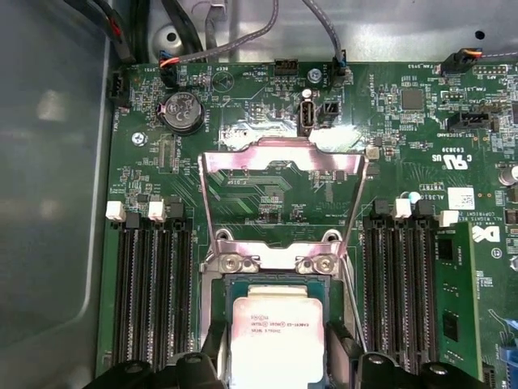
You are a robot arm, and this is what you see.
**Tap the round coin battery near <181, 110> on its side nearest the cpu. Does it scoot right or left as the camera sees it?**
Left.

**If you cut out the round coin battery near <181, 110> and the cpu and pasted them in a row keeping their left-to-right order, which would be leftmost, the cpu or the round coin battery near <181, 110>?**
The round coin battery.

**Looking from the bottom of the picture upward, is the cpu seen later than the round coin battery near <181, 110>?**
No.

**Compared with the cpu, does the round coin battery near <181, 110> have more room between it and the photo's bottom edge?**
Yes.

